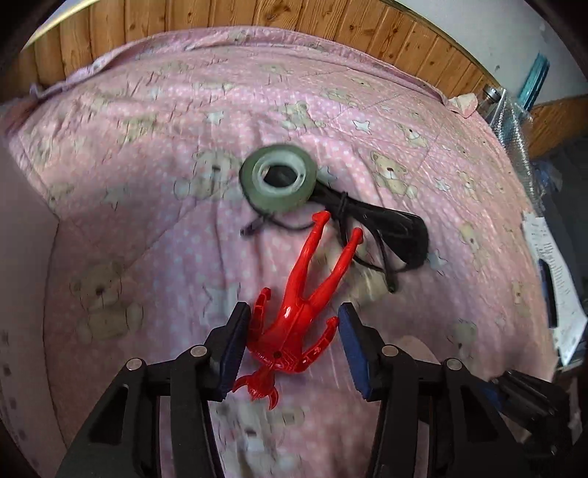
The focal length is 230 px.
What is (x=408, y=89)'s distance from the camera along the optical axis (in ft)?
1.414

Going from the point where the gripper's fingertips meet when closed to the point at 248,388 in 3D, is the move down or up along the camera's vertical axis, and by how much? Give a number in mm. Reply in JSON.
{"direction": "down", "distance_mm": 37}

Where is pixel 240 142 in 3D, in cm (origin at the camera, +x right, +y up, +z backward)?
(-4.9, 9.7, -18.5)

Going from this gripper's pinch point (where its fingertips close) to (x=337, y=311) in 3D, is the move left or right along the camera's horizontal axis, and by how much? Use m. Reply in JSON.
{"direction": "right", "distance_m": 0.028}

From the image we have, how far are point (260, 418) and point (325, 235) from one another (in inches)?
5.02

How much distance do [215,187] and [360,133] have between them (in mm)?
183

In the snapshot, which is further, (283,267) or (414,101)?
(414,101)

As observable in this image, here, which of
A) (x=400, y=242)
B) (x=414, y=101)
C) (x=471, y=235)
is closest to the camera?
(x=400, y=242)

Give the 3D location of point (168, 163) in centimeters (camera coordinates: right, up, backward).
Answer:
(-10.7, 7.2, -16.0)

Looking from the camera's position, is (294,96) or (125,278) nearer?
(125,278)

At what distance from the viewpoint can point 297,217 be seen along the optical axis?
161 mm

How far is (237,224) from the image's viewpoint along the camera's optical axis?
0.149m

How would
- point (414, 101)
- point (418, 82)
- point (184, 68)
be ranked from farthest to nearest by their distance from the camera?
point (418, 82)
point (414, 101)
point (184, 68)

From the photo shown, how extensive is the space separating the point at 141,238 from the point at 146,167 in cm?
7.2

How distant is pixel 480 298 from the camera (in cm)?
17.1

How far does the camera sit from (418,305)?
0.151 metres

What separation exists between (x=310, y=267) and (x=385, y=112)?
1.003 ft

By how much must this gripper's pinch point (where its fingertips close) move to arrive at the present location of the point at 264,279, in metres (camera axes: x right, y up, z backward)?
(-0.018, 0.016, -0.006)

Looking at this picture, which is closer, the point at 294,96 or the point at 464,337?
the point at 464,337

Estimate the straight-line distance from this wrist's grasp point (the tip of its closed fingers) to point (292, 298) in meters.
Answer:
0.016

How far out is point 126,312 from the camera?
106 millimetres

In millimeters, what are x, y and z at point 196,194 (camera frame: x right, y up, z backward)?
(-72, 40, -152)

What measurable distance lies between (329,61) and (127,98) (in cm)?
40.4

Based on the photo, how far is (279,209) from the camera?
0.464ft

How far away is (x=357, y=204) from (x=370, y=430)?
0.515ft

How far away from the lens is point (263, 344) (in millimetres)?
104

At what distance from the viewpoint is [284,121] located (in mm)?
212
